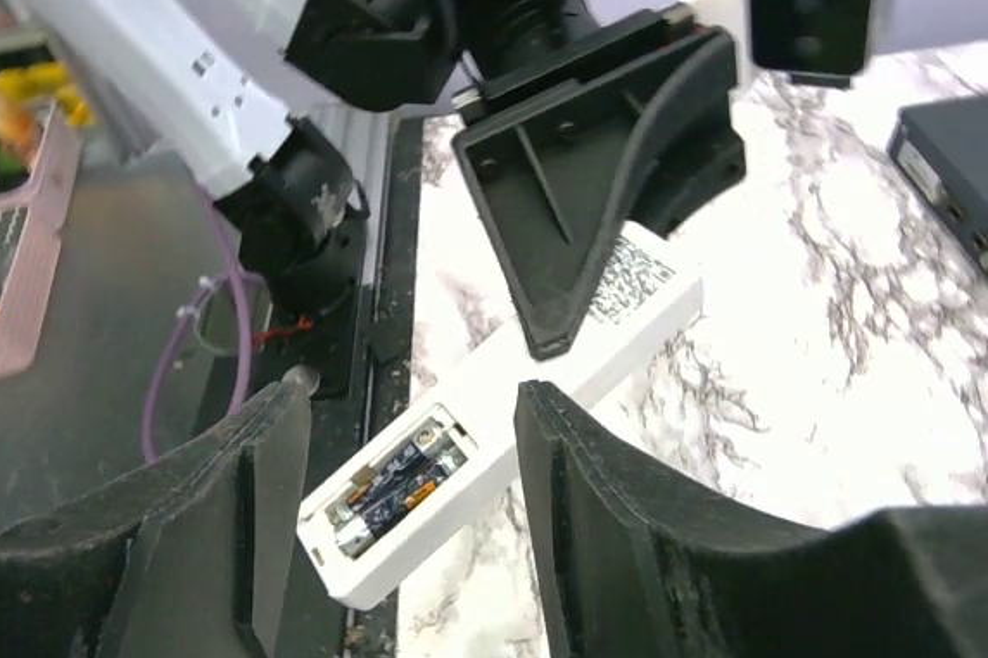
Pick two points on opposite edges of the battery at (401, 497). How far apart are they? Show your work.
Actual size: about 4.5 cm
Edges: (341, 547), (460, 450)
Size in pixels = sqrt((460 - 341)^2 + (547 - 450)^2) = 154 px
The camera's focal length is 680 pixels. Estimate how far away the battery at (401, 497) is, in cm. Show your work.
Distance = focal length * actual size / size in pixels = 680 * 4.5 / 154 = 19.9 cm
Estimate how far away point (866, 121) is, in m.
0.585
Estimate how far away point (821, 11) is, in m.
0.230
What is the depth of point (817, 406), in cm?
42.0
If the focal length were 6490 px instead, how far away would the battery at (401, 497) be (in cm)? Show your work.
Distance = focal length * actual size / size in pixels = 6490 * 4.5 / 154 = 189.6 cm
